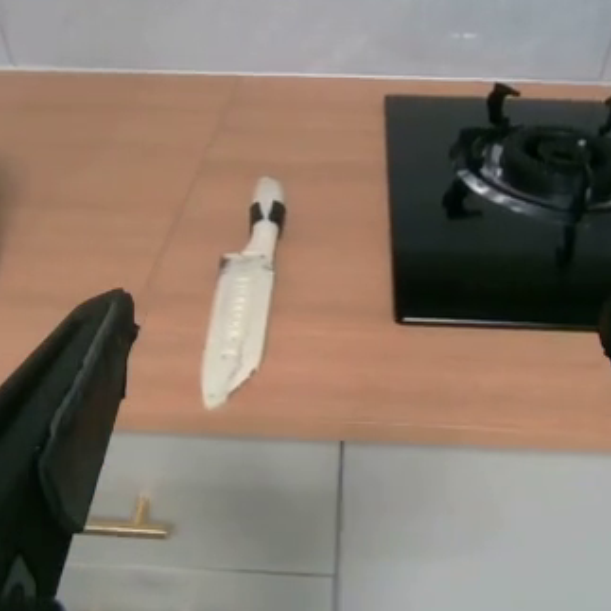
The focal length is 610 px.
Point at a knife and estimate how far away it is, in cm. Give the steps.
Position in the image: (241, 296)
Opposite edges: (215, 289), (271, 298)
Apparent size = √((271 − 215)² + (298 − 289)²) = 57 px
Physical size ≈ 4.4 cm
Distance from the camera = focal length × physical size ÷ apparent size = 610 × 4.4 ÷ 57 = 47.1 cm
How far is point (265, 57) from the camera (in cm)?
84.7
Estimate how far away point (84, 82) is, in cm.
80.6
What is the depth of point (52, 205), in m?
0.576
